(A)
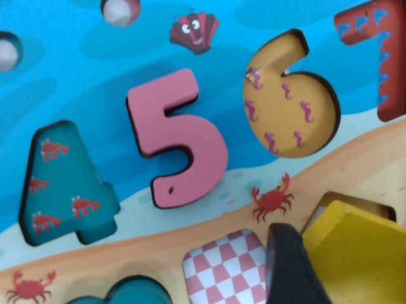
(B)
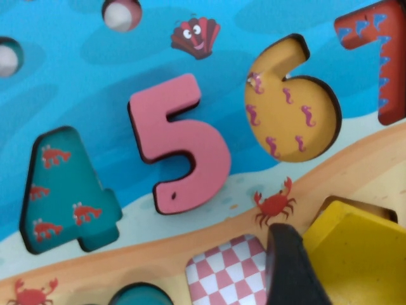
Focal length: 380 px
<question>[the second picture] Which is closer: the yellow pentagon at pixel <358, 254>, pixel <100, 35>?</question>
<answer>yellow pentagon at pixel <358, 254></answer>
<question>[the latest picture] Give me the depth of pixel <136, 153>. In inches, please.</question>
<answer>5.3</answer>
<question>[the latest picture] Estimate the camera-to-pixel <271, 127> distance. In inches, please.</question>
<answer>5.6</answer>
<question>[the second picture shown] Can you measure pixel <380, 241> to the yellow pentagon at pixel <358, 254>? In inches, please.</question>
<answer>0.3</answer>
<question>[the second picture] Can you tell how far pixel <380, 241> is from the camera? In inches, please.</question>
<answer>4.4</answer>
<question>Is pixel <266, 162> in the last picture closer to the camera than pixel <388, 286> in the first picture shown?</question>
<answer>No</answer>
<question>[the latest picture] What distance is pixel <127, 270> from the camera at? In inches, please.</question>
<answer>5.2</answer>
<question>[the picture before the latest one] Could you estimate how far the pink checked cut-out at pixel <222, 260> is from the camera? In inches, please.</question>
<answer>5.4</answer>
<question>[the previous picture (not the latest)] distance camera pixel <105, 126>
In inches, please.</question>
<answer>5.3</answer>
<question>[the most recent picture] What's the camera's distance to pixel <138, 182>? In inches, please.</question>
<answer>5.2</answer>
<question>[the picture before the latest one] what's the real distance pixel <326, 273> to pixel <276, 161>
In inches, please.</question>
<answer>1.6</answer>
